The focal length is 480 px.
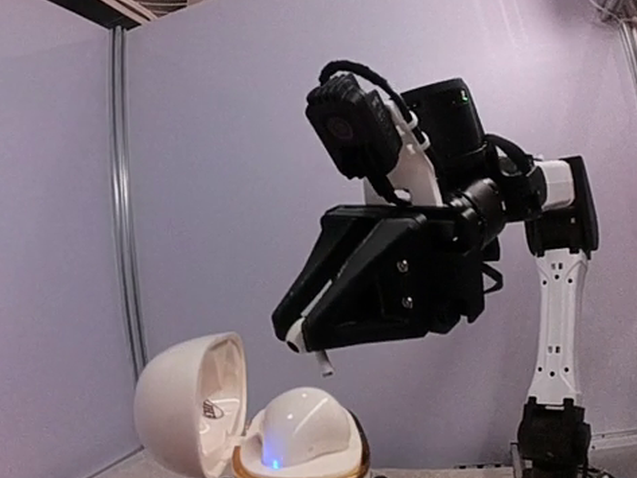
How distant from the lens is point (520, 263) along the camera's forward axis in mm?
729

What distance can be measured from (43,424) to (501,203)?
780mm

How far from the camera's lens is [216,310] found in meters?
0.900

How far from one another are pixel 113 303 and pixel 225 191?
1.081 ft

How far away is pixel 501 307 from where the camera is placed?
2.420 ft

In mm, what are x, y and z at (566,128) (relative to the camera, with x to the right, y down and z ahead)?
(411, -186, 704)

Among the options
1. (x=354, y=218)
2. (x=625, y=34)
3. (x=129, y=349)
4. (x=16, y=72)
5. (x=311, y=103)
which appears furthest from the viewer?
(x=129, y=349)

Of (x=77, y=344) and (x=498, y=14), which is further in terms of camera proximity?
(x=77, y=344)

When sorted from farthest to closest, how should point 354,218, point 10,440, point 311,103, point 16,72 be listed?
point 16,72 > point 10,440 > point 354,218 > point 311,103

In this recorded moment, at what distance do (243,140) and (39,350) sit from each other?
536mm

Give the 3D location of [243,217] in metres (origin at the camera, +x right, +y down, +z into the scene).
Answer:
(-0.141, -0.041, 0.882)

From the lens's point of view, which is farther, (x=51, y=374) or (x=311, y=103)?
(x=51, y=374)

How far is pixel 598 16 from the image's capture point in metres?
0.678

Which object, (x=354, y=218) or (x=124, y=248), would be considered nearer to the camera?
(x=354, y=218)

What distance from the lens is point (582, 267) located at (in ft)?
1.660

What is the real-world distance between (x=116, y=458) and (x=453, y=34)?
40.71 inches

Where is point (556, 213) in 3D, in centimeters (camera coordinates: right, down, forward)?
(27.8, -3.2, 50.8)

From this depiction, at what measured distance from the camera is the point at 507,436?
72.7 centimetres

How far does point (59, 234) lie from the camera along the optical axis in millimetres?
791

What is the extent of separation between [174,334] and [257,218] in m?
0.302

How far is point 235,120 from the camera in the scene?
2.915 feet

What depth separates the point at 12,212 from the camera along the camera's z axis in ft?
2.254

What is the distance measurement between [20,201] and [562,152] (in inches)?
36.02
